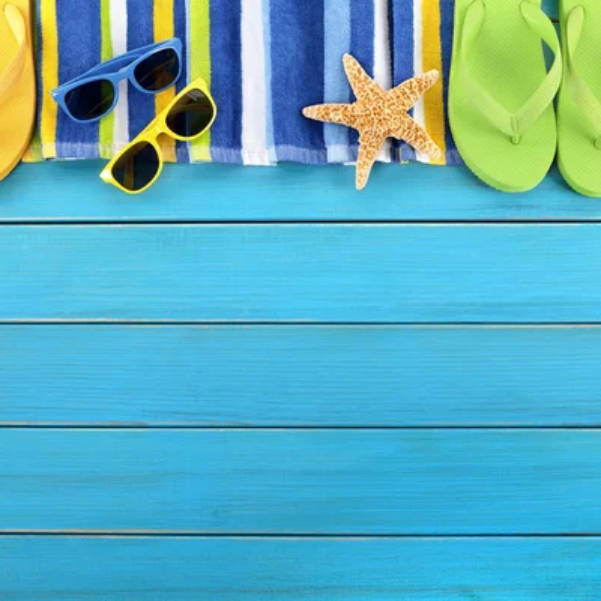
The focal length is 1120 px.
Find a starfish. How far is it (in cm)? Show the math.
Location: (379, 114)
Edges: (305, 107), (437, 146)
Size in the image = sqrt((437 - 305)^2 + (146 - 107)^2) = 138 px
Physical size ≈ 14.3 cm
Depth = focal length * physical size / size in the image = 1120 * 14.3 / 138 = 116.1 cm
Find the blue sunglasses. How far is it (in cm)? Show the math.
Location: (116, 69)
Edges: (60, 105), (181, 53)
Size in the image = sqrt((181 - 60)^2 + (105 - 53)^2) = 132 px
Physical size ≈ 13.7 cm
Depth = focal length * physical size / size in the image = 1120 * 13.7 / 132 = 116.2 cm
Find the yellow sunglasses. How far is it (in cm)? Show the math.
Location: (164, 123)
Edges: (114, 185), (209, 90)
Size in the image = sqrt((209 - 114)^2 + (185 - 90)^2) = 134 px
Physical size ≈ 14.0 cm
Depth = focal length * physical size / size in the image = 1120 * 14.0 / 134 = 117.0 cm
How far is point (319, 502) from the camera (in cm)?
118.9
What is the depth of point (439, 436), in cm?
119.0
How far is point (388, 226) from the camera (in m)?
1.195
